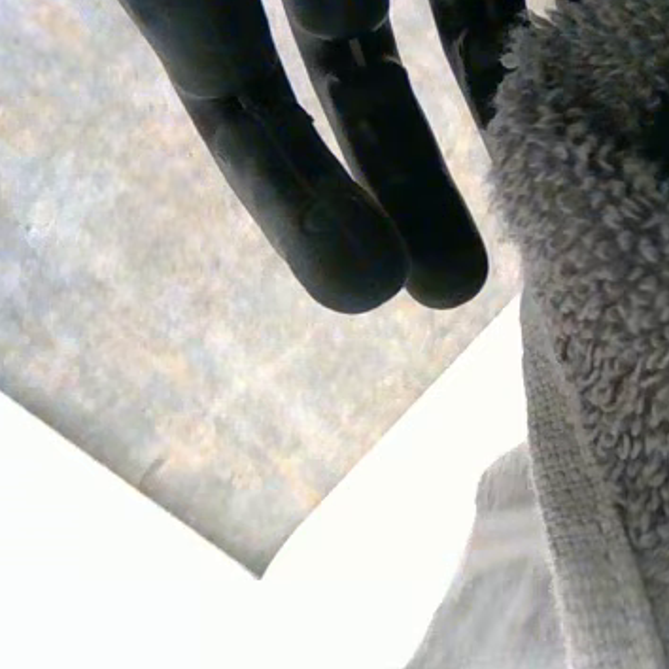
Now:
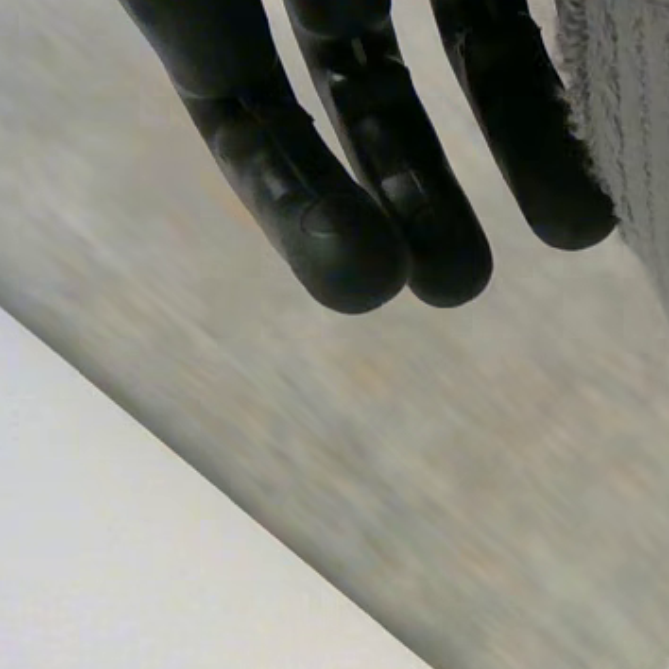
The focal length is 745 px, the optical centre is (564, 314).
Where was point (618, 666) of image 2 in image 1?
[302, 459]
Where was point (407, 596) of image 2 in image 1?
[59, 379]
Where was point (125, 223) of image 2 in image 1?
out of view
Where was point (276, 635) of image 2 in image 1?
out of view
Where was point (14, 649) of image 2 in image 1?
out of view
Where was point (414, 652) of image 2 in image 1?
[64, 437]
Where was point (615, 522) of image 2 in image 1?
[306, 314]
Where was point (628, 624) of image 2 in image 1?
[314, 418]
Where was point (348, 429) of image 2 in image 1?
out of view
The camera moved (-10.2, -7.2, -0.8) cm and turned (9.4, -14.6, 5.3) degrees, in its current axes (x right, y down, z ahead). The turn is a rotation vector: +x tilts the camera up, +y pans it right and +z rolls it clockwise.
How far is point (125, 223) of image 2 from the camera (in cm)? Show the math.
In image 1: out of view, so can't triangulate
Estimated depth ≈ 72.2 cm
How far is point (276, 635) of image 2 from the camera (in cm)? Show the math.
In image 1: out of view, so can't triangulate
Estimated depth ≈ 59.4 cm
